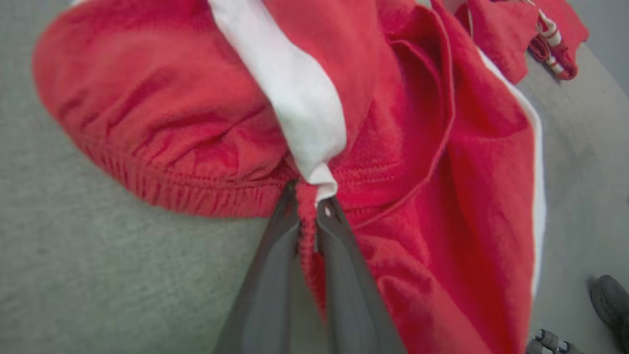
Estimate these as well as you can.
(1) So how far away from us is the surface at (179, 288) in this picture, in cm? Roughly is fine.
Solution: Around 9 cm.
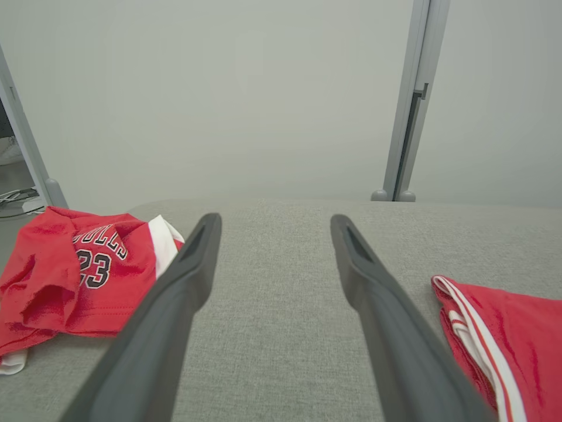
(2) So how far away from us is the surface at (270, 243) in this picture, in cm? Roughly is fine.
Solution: Around 35 cm.
